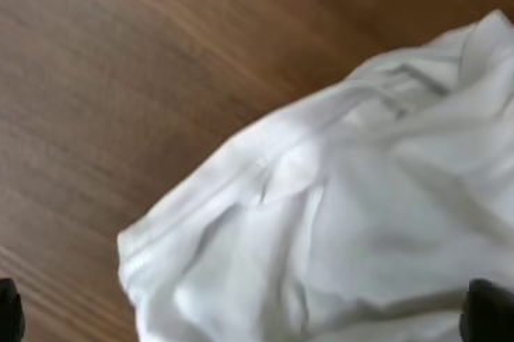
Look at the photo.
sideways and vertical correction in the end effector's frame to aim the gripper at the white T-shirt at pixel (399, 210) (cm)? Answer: right 6.7 centimeters, down 4.1 centimeters
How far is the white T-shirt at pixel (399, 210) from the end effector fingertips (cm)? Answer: ~12.1 centimeters
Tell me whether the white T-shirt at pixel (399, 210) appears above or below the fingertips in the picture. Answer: above
